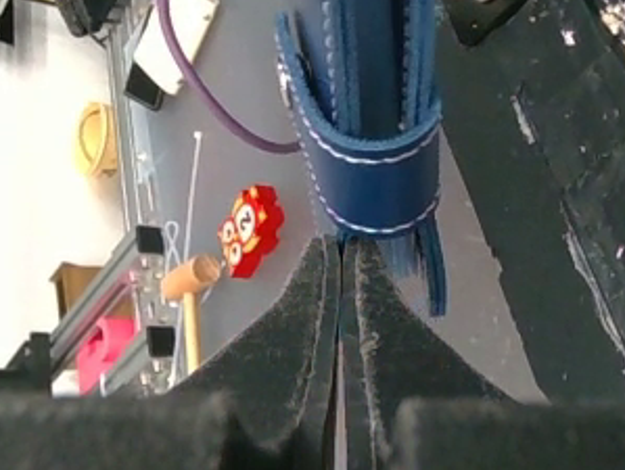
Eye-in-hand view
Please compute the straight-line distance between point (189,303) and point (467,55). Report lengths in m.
My estimate is 0.366 m.
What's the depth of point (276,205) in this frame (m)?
Estimated at 0.655 m.
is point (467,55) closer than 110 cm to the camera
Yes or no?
Yes.
